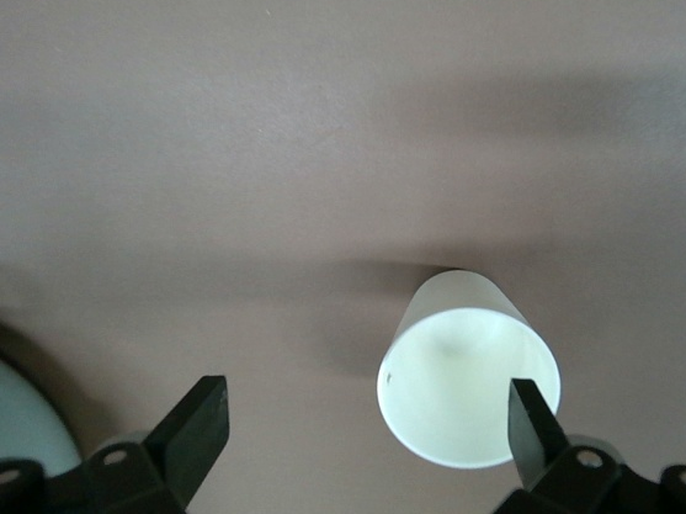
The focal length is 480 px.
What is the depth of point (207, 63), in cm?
26.2
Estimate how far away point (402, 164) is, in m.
0.267
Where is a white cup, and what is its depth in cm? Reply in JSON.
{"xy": [463, 340], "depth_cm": 28.4}
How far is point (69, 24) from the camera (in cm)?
26.2
